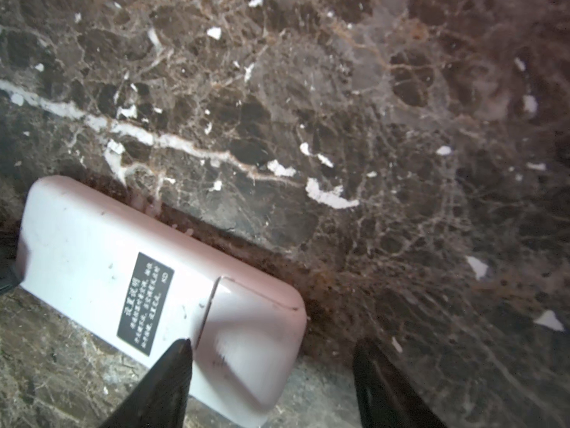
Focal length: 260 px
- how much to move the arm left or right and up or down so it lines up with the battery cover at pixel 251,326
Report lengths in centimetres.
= left by 0.6, then up by 0.8
